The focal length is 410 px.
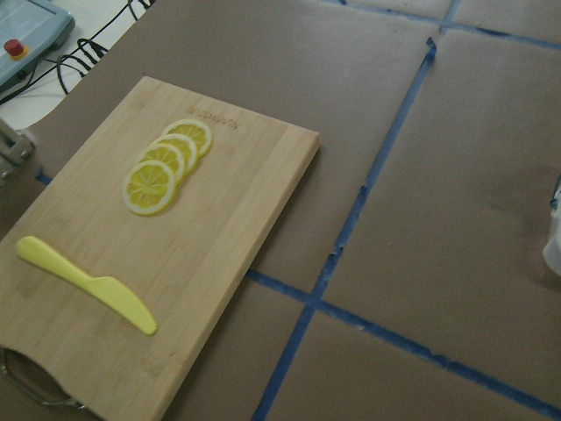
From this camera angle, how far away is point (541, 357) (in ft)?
1.057

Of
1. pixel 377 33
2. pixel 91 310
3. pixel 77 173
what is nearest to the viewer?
pixel 91 310

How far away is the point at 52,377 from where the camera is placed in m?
0.380

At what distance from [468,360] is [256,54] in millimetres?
414

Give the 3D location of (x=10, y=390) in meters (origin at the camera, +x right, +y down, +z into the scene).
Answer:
(-0.260, 0.170, 0.388)

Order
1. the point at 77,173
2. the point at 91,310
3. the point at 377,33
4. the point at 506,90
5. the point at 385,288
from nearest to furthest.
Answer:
the point at 385,288
the point at 91,310
the point at 506,90
the point at 77,173
the point at 377,33

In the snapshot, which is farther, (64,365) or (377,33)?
(377,33)

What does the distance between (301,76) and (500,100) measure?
0.218 meters

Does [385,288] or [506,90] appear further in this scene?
[506,90]

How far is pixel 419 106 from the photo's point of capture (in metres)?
0.441

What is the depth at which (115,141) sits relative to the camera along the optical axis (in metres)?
0.475

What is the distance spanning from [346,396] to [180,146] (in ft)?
0.993

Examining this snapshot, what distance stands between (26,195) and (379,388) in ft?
1.460

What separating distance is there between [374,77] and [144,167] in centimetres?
27.8

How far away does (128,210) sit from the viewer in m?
0.428

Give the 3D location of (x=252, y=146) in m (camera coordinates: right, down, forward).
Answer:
(-0.031, -0.071, 0.435)

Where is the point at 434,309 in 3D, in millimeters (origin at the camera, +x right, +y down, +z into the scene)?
(133, 83, 354)

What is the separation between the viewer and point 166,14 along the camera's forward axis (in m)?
0.593

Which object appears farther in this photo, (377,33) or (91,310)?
(377,33)

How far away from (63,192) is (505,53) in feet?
1.693

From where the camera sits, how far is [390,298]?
0.364 metres

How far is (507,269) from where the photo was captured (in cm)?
35.6

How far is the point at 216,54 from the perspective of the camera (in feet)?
1.748
